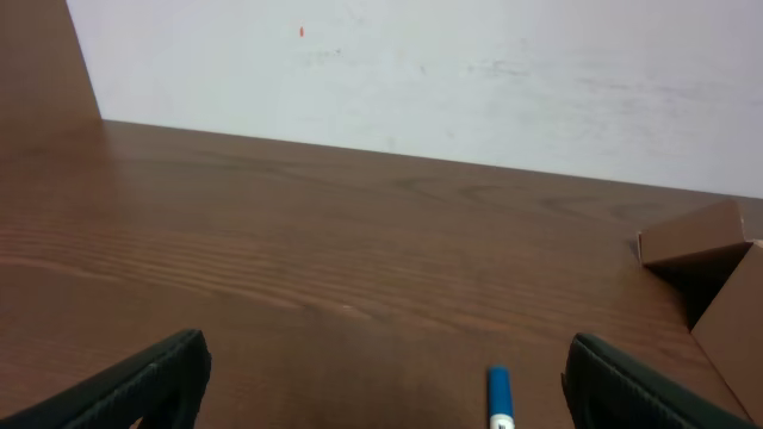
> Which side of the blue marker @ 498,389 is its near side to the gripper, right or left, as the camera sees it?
Left
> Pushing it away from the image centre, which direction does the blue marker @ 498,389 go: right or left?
Right
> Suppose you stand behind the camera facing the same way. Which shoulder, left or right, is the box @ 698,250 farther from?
Left
